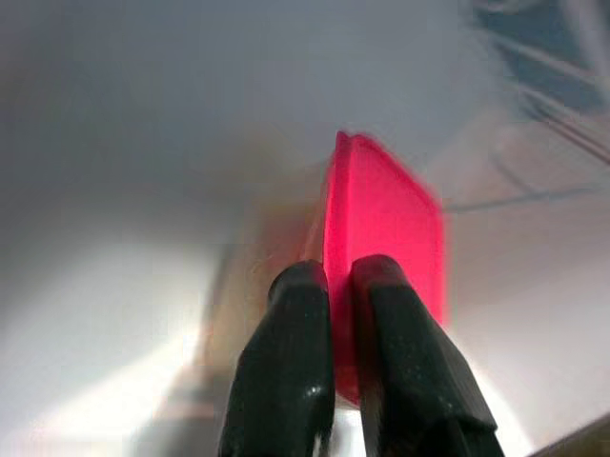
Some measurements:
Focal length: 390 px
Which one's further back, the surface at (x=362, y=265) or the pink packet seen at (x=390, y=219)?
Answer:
the pink packet seen at (x=390, y=219)
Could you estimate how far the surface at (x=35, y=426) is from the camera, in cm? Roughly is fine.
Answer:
10 centimeters
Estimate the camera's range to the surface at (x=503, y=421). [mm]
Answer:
253 millimeters
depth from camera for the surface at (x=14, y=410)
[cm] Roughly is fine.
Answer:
10 centimeters
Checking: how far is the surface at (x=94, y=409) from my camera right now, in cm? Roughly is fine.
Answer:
12 centimeters
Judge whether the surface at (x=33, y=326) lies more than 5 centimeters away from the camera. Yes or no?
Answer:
yes
